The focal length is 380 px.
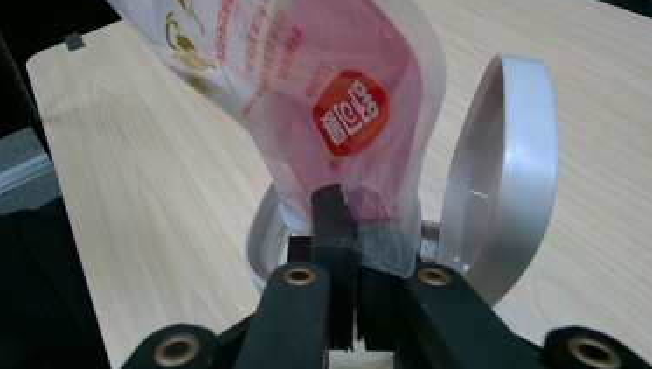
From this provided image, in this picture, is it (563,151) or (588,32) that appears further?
(588,32)

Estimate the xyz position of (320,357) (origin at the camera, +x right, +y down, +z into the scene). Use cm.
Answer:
(-0.1, 2.4, 5.3)

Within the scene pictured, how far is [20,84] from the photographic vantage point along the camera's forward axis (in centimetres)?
40.0

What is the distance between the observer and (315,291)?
0.068 m

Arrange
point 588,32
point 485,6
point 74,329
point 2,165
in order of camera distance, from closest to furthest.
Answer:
point 74,329 → point 588,32 → point 485,6 → point 2,165

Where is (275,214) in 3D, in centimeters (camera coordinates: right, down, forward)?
(-2.5, 1.5, 18.4)

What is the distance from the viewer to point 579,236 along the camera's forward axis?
0.267m

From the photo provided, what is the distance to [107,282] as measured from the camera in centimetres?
27.4

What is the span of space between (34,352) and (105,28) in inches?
16.66

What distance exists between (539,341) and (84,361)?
1.187 feet

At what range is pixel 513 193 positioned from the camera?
85 mm

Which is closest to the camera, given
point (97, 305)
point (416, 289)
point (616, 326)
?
point (416, 289)

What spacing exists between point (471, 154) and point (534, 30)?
35.1 cm

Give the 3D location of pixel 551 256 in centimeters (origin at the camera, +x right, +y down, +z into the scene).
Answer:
(15.2, 4.9, 26.0)

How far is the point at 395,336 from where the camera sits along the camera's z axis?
0.079m

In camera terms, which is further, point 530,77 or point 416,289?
point 530,77

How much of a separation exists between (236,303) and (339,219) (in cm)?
19.2

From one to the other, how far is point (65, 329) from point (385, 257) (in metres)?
0.381

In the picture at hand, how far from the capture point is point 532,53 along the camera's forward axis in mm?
398

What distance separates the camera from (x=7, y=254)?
0.372 m

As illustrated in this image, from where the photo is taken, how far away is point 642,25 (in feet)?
1.349

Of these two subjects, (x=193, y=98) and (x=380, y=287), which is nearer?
(x=380, y=287)

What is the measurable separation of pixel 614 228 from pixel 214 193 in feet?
0.985
